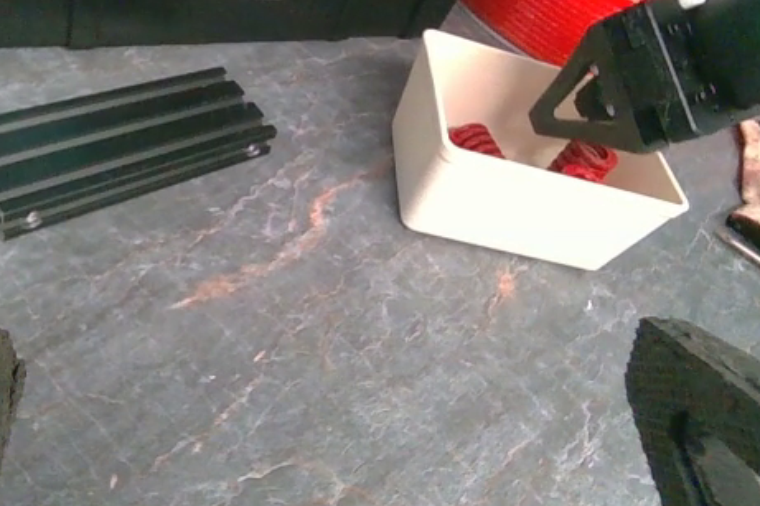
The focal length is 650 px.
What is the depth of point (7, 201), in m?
0.279
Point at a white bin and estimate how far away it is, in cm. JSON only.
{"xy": [515, 203], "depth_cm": 34.7}
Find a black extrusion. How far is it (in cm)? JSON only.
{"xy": [111, 154], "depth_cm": 31.7}
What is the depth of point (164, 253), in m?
0.309
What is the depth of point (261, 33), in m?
0.442
